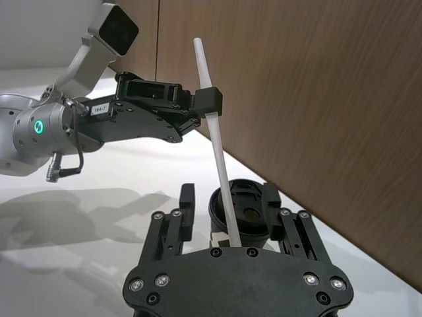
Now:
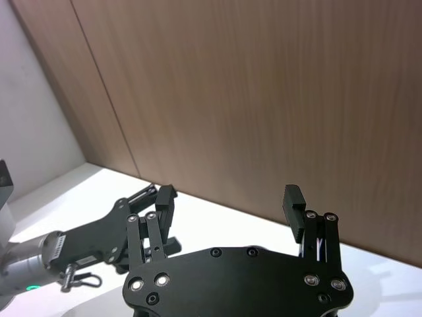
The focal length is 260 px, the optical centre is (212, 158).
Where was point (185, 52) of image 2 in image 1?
out of view
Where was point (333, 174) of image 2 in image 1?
[360, 153]
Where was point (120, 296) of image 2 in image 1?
[108, 184]
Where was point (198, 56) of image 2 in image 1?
out of view
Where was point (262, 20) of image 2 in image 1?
out of view
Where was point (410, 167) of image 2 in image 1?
out of view
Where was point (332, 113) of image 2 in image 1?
[392, 90]
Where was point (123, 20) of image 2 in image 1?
out of view
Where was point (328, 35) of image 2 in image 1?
out of view
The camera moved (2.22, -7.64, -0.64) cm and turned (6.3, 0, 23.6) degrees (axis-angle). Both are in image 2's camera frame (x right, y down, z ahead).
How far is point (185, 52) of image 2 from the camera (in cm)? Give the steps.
In image 1: out of view, so can't triangulate
Depth ≈ 44.8 cm
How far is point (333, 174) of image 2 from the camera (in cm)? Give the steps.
In image 1: (360, 153)
Lens distortion: small
Without the rotation = (360, 153) rotated by (-6.3, 0, -23.6) degrees = (350, 122)
Disparity in y = 122 - 174 = -52 px
Pixels from centre = 122 - 158 = -36 px
Depth = (focal length * move down - pixels from centre * move ahead) / disparity = (260 * (-7.64) - (-36) * (-0.64)) / (-52) = (-1986.4 - 23.04) / (-52) = -2009.44 / (-52) = 38.6 cm
